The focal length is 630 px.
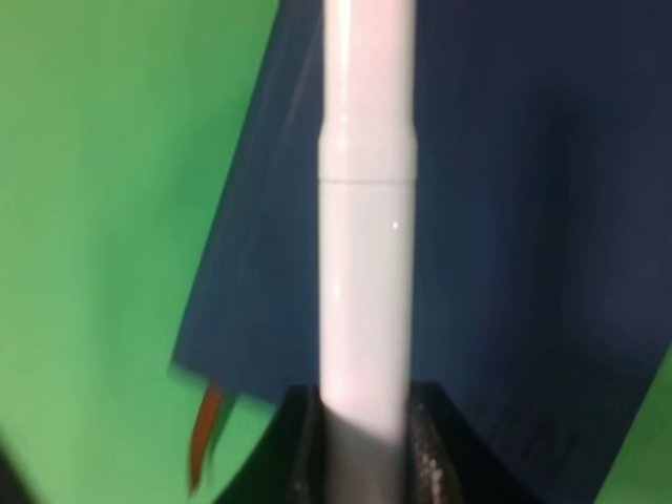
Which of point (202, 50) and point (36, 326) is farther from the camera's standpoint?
point (36, 326)

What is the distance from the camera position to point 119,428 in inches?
10.15

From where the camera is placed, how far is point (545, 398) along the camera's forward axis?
0.226m

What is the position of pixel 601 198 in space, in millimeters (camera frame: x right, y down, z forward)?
(89, -19, 213)

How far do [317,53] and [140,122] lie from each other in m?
0.073

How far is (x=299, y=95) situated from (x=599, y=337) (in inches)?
5.22

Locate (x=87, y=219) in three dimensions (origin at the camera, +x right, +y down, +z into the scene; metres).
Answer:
(-0.094, -0.014, 0.244)

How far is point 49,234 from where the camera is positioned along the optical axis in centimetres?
24.6

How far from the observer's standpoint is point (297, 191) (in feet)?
0.723

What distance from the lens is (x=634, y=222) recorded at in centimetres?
21.3

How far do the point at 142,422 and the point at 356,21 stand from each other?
203 mm

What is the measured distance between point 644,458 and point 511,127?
138mm

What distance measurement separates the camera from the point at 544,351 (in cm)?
22.3

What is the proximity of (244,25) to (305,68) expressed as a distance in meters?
0.033

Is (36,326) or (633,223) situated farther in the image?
(36,326)

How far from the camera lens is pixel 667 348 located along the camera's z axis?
22.0 cm

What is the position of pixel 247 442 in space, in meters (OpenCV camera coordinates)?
(-0.035, 0.075, 0.255)

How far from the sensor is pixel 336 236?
0.108m

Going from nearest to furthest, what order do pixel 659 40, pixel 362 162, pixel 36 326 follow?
pixel 362 162, pixel 659 40, pixel 36 326

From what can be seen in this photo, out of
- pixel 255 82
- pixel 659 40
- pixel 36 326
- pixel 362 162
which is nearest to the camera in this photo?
pixel 362 162

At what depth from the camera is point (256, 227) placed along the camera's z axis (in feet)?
0.734

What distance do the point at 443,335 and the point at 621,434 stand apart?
2.80 inches
